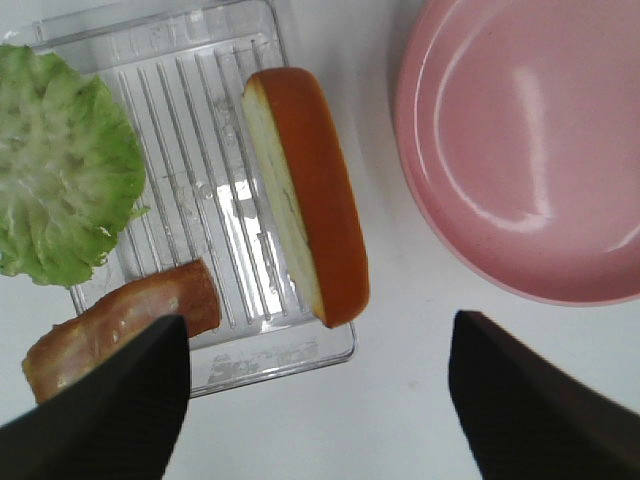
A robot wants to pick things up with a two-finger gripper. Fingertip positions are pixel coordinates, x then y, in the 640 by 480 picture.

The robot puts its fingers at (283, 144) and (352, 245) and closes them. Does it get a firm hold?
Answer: No

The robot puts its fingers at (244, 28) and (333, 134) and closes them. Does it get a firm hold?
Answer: No

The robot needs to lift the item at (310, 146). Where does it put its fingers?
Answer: [[259, 210], [378, 180]]

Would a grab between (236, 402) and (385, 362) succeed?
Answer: No

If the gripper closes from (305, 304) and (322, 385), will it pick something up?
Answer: No

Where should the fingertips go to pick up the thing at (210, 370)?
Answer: [[248, 318], [273, 392]]

